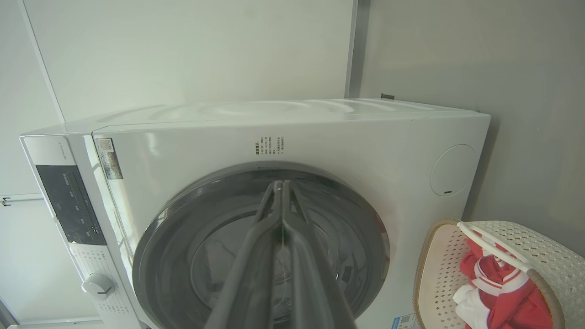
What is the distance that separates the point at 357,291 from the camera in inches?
18.94

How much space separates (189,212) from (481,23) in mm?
675

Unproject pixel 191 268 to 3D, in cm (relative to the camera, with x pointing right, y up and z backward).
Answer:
(-19.9, -17.0, -43.7)

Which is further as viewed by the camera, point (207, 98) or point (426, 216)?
point (207, 98)

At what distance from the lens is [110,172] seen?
0.353 m

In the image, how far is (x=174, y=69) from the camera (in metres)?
0.841

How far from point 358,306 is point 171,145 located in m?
0.489

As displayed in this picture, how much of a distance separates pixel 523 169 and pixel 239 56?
0.899 metres

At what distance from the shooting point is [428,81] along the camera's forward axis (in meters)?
0.608

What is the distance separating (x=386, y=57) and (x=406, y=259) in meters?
0.686

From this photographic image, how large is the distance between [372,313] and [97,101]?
3.907 ft

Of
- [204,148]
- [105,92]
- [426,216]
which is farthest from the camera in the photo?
[105,92]

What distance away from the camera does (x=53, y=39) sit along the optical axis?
2.426 ft

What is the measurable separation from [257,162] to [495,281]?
1.449ft

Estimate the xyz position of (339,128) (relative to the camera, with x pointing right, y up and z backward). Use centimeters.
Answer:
(7.8, 9.0, -38.1)

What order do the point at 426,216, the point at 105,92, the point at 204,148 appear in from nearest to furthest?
the point at 204,148
the point at 426,216
the point at 105,92

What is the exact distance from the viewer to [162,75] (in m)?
0.843

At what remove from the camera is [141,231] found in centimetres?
39.8

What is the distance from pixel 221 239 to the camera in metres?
0.436

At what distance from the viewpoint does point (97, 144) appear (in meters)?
0.338

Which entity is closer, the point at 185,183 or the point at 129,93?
the point at 185,183

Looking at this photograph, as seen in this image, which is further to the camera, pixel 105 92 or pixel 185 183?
pixel 105 92

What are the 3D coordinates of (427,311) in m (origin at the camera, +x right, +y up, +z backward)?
(0.305, -0.296, -0.499)
